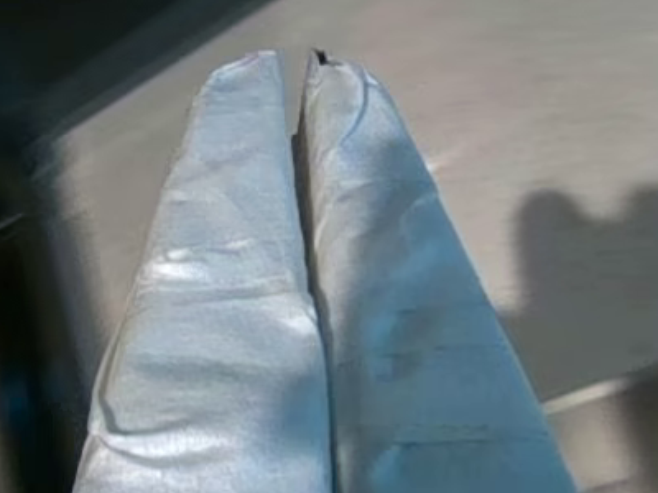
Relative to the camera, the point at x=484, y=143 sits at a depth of 50.2 cm.
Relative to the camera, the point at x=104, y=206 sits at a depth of 55.4 cm.
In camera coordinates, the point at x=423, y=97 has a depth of 51.5 cm.
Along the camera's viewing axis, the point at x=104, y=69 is 54.2 cm out.
